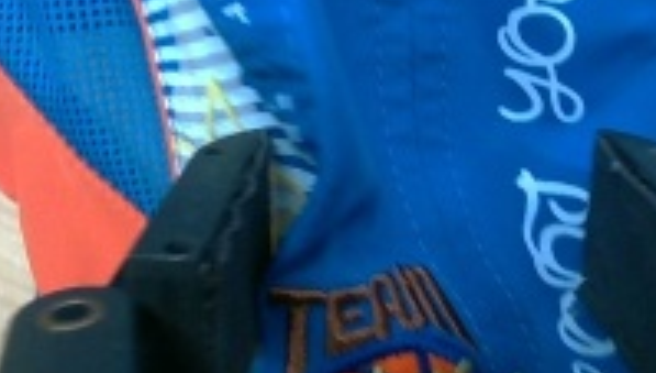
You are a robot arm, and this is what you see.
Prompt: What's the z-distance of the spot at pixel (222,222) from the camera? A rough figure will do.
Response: About 3 inches.

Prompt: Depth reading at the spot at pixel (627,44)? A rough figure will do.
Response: About 4 inches.

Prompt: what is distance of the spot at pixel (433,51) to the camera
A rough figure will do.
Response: About 4 inches.

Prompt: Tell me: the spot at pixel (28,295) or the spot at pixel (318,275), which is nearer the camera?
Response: The spot at pixel (318,275).

